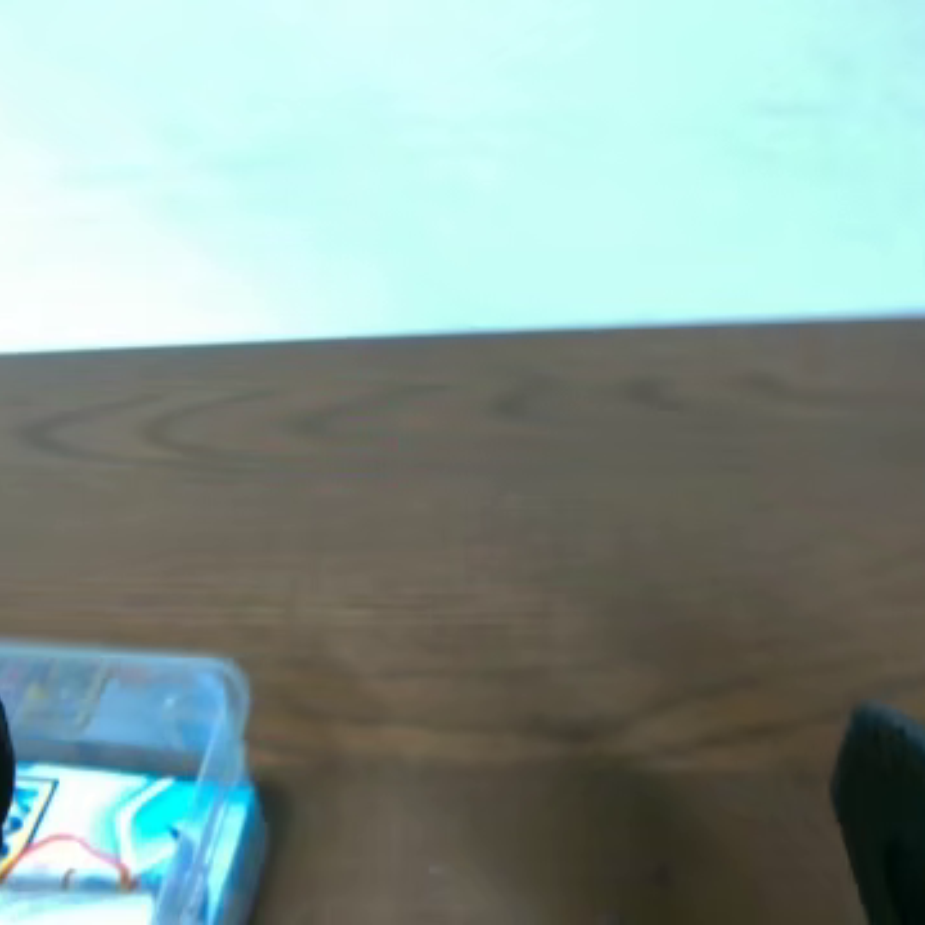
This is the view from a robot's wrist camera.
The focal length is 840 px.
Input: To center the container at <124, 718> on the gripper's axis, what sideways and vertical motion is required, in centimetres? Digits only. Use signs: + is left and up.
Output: (12.0, -16.1)
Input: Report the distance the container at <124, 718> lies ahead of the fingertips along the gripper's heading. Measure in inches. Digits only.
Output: 7.3
